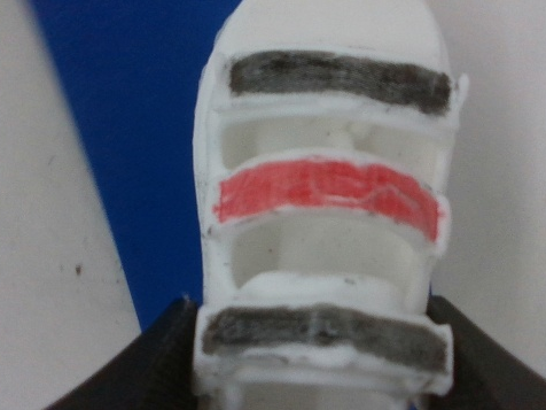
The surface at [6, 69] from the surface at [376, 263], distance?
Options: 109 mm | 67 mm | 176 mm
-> 109 mm
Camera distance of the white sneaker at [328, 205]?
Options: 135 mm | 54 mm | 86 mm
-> 86 mm
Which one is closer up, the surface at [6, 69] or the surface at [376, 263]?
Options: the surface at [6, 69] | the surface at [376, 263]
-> the surface at [376, 263]
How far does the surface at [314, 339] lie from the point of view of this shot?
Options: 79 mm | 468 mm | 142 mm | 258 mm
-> 79 mm
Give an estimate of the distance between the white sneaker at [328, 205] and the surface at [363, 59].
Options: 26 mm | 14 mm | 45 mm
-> 26 mm
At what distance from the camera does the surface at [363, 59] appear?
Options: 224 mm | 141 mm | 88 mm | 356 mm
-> 88 mm
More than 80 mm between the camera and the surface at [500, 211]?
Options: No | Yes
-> Yes
